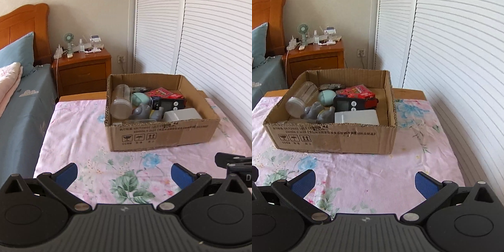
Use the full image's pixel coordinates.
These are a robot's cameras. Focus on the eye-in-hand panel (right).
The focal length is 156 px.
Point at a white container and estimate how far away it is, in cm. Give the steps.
Pixel: (356, 117)
Edge pixels: (334, 115), (377, 117)
Apparent size = sqrt((377 - 334)**2 + (117 - 115)**2) = 43 px
True size ~ 8.3 cm
Depth = focal length * true size / apparent size = 156 * 8.3 / 43 = 30.1 cm
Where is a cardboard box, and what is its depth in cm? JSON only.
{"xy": [334, 136], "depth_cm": 26.5}
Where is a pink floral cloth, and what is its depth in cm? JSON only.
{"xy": [362, 176], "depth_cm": 27.2}
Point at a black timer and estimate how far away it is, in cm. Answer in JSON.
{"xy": [348, 104], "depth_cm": 32.7}
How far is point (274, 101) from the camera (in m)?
0.426
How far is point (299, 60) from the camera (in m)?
0.977
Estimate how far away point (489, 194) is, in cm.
6.4
